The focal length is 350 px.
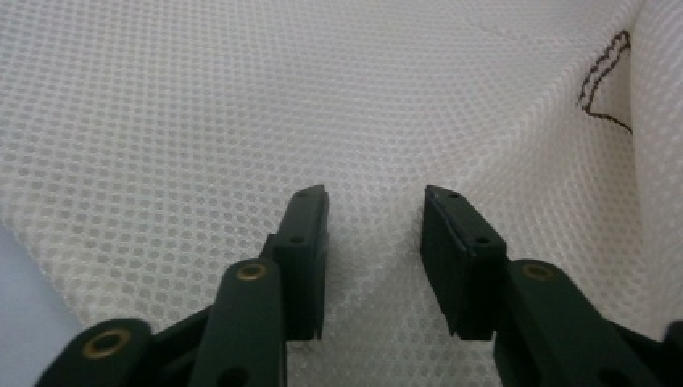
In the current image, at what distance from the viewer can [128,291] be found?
87mm

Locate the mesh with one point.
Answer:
(202, 104)

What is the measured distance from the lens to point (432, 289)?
0.318 ft

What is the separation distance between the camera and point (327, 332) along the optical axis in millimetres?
90

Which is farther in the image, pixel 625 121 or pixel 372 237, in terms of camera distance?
pixel 625 121

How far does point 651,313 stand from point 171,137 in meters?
0.158

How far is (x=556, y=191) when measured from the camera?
0.133m

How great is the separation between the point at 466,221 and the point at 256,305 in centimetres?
5.0

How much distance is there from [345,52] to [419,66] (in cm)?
3.5

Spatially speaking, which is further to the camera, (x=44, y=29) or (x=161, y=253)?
(x=44, y=29)

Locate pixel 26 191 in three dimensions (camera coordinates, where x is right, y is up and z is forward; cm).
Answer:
(-8.4, 0.1, 9.3)

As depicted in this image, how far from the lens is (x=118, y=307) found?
84 mm

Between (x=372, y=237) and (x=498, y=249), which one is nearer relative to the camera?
(x=498, y=249)

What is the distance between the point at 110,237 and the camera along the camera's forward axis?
9.3 centimetres

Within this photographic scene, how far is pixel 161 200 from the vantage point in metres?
0.099

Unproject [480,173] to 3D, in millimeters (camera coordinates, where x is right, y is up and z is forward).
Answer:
(48, 7, 121)

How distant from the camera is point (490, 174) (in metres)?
0.122

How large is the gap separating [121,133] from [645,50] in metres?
0.197
